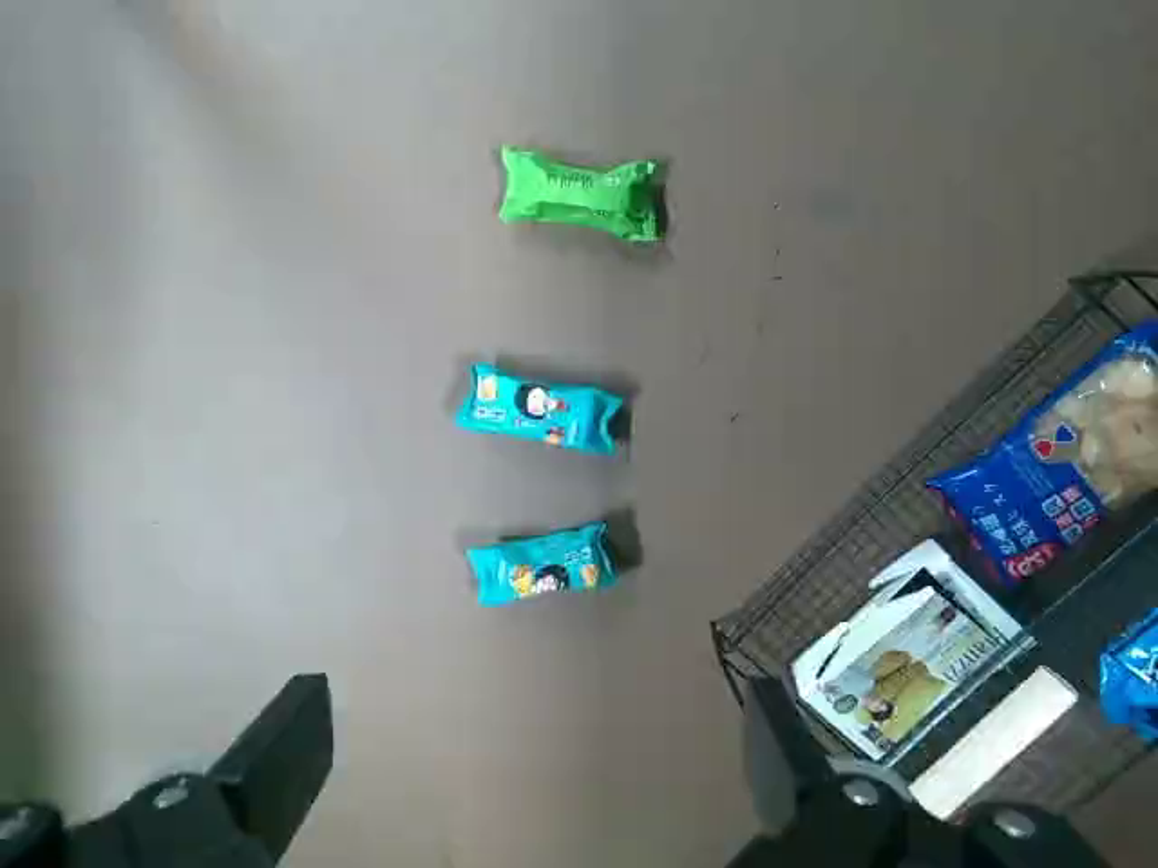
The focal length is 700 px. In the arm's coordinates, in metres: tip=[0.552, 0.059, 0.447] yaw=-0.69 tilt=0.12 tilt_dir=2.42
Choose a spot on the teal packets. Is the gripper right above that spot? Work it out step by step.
Teal packets: at (540, 407)
Spot straight below the gripper: (636, 442)
Offset right in the picture ≈ -0.075 m
Offset up in the picture ≈ 0.033 m
Picture right, in the arm's axes = (cos(yaw), sin(yaw)) = (cos(-0.69), sin(-0.69)) = (0.771, -0.637)
Picture up, in the arm's axes = (-sin(yaw), cos(yaw)) = (0.637, 0.771)
Move = offset right * picture right + offset up * picture up = -0.075 * (0.771, -0.637) + 0.033 * (0.637, 0.771) = (-0.037, 0.073) m
Target = tip + move = (0.552, 0.059) + (-0.037, 0.073) = (0.515, 0.132) m
Length of the move = sqrt((-0.037)^2 + 0.073^2) = 0.082 m
Lined up (within 0.02 m)? 0.082 >= 0.02, so no
